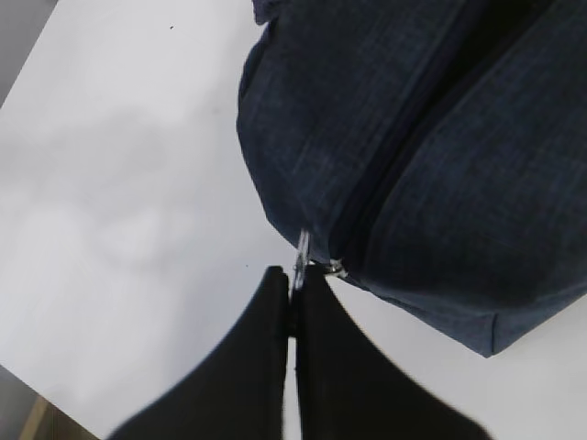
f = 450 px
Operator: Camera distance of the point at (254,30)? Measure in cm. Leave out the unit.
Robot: 43.5
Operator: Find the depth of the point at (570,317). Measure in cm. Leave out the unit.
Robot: 25.1
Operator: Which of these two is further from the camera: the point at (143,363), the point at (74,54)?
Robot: point at (74,54)
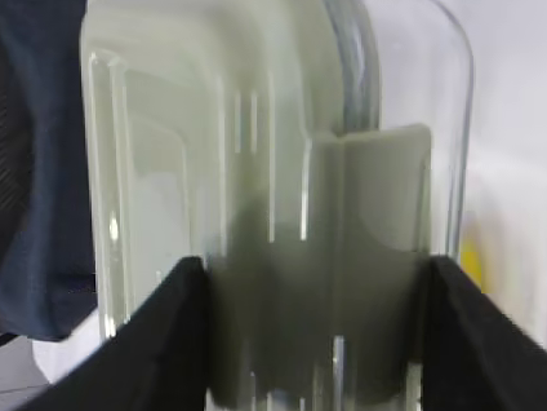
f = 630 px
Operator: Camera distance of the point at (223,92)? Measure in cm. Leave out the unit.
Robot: 9.1
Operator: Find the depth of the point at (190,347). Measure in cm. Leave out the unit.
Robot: 9.8
